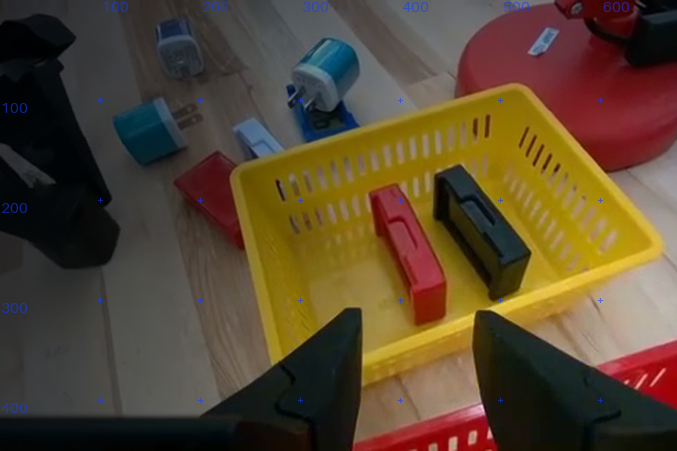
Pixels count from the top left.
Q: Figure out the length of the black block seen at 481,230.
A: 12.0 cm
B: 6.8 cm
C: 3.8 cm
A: B
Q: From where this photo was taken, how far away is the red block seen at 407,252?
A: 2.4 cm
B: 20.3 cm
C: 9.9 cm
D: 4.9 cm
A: B
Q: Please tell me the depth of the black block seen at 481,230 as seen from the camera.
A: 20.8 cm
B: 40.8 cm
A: A
